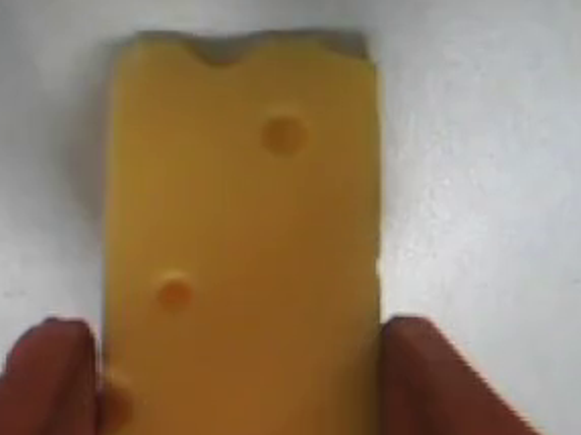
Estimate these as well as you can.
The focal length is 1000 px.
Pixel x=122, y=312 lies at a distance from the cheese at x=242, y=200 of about 0.018 m.
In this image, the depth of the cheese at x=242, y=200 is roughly 0.114 m.
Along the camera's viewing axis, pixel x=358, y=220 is 0.115 m out.
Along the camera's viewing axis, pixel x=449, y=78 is 0.130 m out.
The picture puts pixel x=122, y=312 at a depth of 0.113 m.
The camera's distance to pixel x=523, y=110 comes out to 0.133 m.
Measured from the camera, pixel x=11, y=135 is 0.129 m away.
